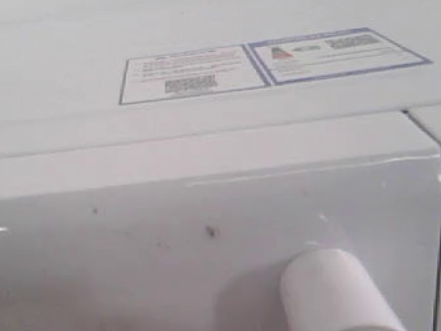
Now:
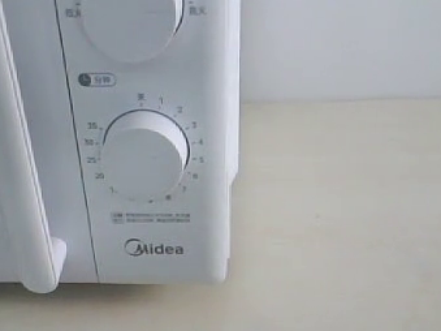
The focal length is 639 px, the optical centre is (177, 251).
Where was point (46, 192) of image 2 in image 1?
out of view
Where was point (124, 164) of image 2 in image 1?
out of view
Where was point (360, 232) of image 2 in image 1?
out of view
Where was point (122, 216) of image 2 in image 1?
out of view
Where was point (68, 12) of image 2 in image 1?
out of view
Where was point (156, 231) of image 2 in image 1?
out of view
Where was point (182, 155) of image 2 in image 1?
out of view
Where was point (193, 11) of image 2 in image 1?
out of view
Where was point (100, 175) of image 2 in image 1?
out of view
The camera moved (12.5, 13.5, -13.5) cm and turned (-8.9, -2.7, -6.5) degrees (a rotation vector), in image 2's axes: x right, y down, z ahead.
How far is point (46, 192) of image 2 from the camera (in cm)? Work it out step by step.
In image 1: out of view, so can't triangulate
Depth ≈ 36.1 cm
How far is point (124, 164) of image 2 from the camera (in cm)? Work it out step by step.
In image 1: out of view, so can't triangulate
Depth ≈ 33.5 cm
